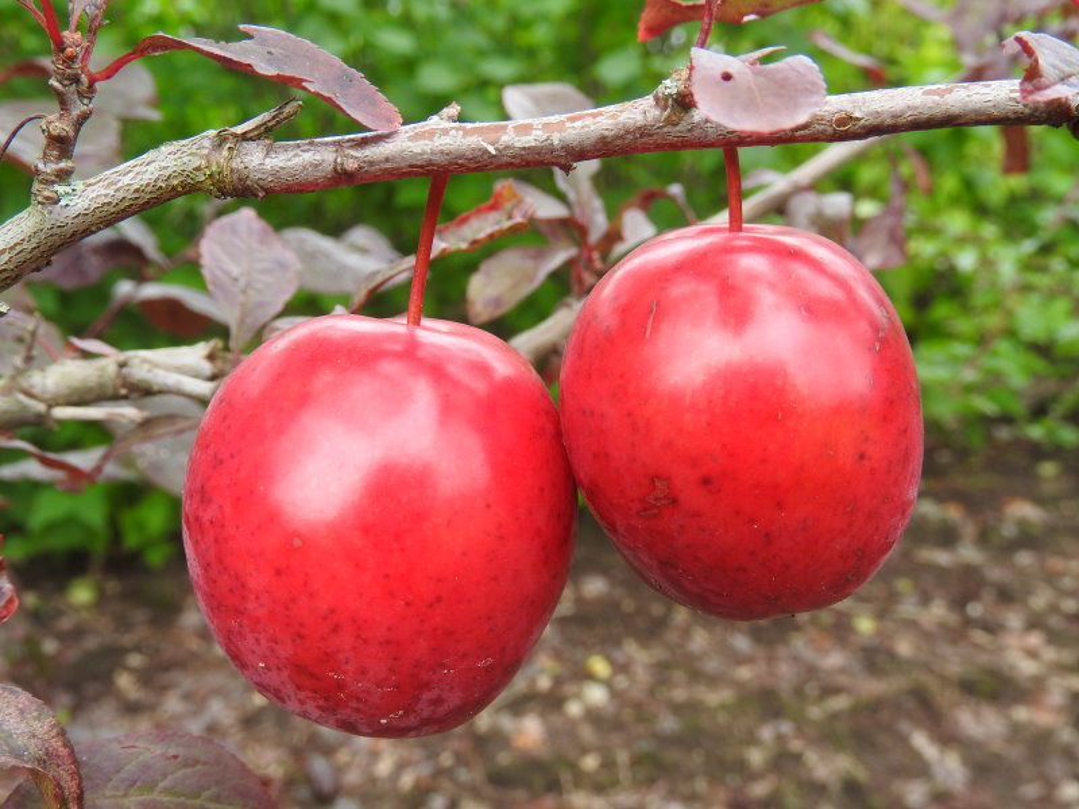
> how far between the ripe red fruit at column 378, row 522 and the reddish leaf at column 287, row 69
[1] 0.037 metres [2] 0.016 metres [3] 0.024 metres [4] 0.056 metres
1
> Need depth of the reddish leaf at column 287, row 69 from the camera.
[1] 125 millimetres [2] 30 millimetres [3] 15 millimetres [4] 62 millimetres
1
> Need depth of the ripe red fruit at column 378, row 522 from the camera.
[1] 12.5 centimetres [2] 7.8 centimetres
1
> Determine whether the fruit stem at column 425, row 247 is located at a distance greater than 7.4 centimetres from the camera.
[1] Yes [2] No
1
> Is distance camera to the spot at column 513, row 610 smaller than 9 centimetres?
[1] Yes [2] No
2
